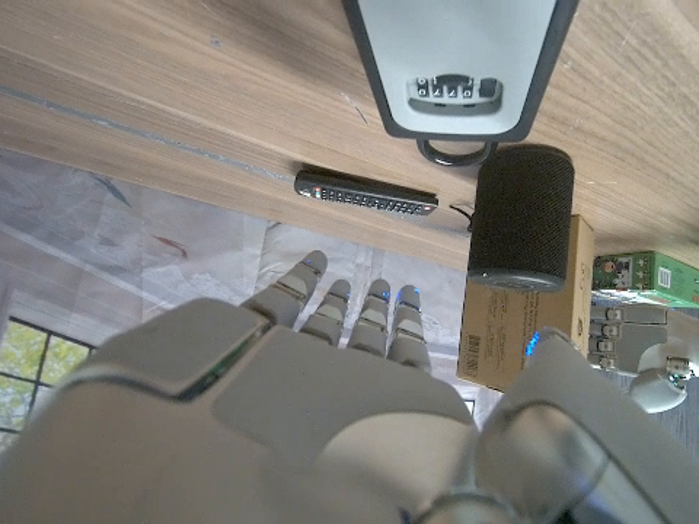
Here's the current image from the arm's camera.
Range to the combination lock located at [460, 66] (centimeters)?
13.7 centimeters
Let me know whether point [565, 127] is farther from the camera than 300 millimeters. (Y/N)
N
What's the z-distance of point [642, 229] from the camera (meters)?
0.357 meters
